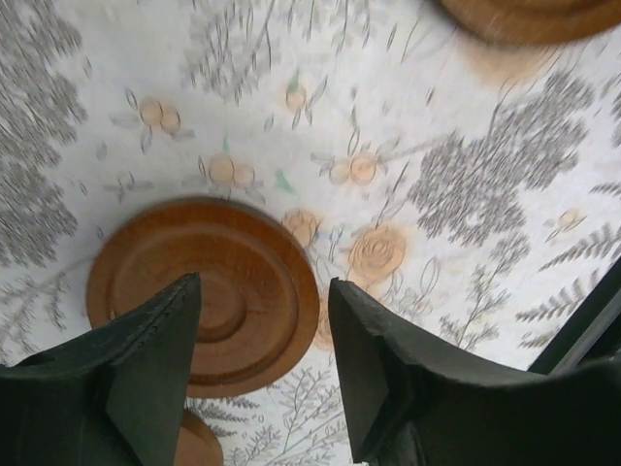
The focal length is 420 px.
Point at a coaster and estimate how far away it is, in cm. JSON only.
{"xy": [245, 272], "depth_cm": 19.3}
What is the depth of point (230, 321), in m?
0.20
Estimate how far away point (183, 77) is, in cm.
16.3
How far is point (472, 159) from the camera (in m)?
0.18
